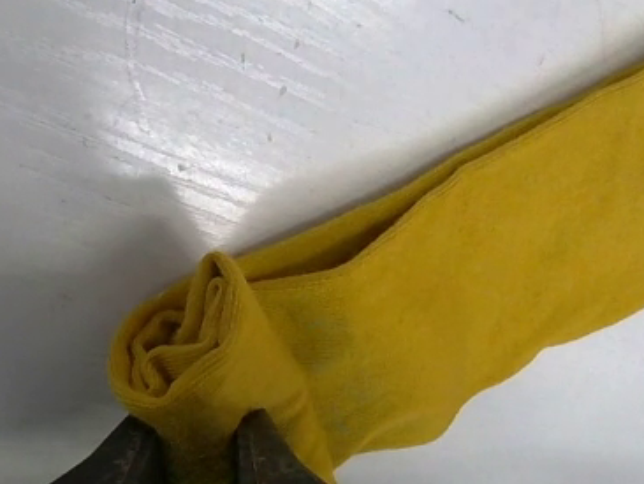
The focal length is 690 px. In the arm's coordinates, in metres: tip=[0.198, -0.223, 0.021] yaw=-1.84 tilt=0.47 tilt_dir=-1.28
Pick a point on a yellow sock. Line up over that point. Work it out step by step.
Yellow sock: pixel (358, 328)
Where the gripper would land: (177, 376)
Gap right in the image ≈ 0.042 m
Gap up in the image ≈ 0.009 m
Image right, in the arm's axes = (cos(yaw), sin(yaw)) = (cos(-1.84), sin(-1.84)) = (-0.266, -0.964)
Image up, in the arm's axes = (-sin(yaw), cos(yaw)) = (0.964, -0.266)
Move = gap right × image right + gap up × image up = 0.042 × (-0.266, -0.964) + 0.009 × (0.964, -0.266) = (-0.002, -0.043) m
Target = tip + move = (0.198, -0.223) + (-0.002, -0.043) = (0.196, -0.266) m
Distance to move = √((-0.002)² + (-0.043)²) = 0.043 m
Lined up before moving (within 0.02 m)? 0.043 ≥ 0.02, so no
